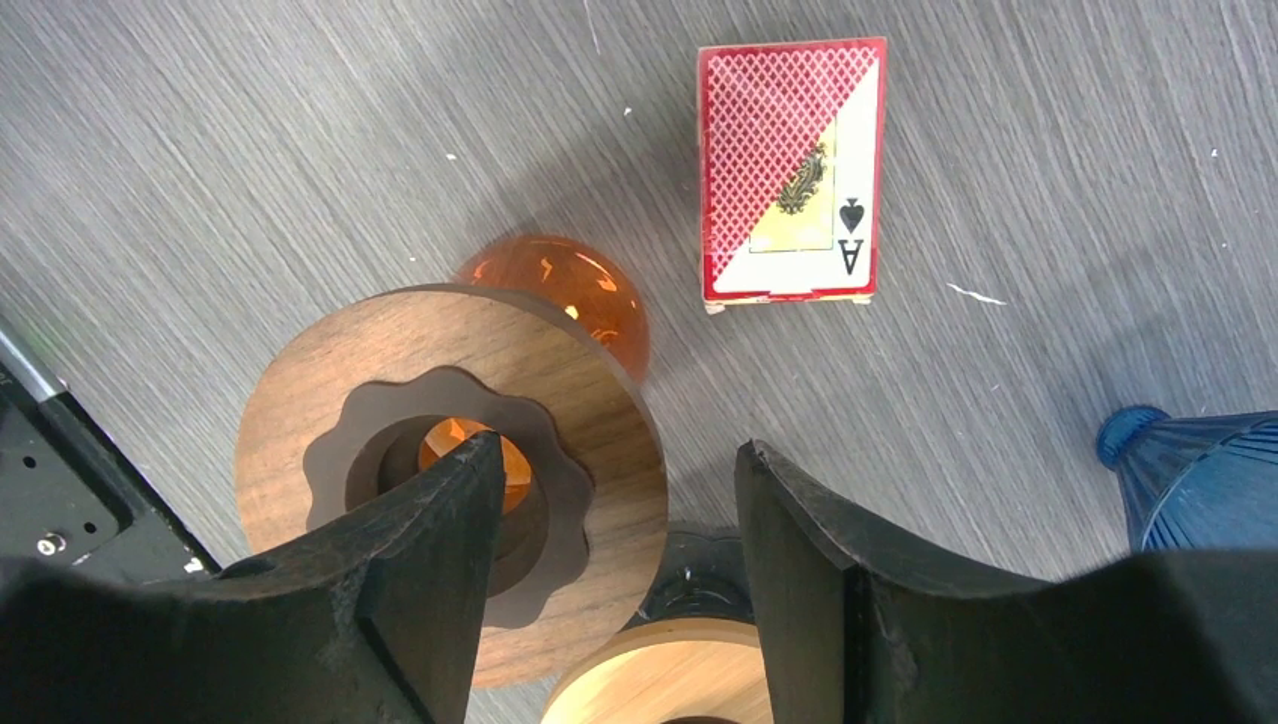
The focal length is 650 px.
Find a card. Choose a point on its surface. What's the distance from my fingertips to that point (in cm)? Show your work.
Where the fingertips would meet: pixel (617, 449), depth ~ 14.9 cm
Card: pixel (791, 98), depth ~ 23.0 cm
Forward = object depth - fingertip depth = 23.0 - 14.9 = 8.1 cm
Right of the fingertips ~ 6.0 cm
Down from the fingertips ~ -11.4 cm
Distance = sqrt(forward**2 + right**2 + down**2) = sqrt(8.1**2 + 6.0**2 + (-11.4)**2) = 15.2 cm
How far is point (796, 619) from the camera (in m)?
0.096
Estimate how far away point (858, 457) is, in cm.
29.1
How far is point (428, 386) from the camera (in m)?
0.138
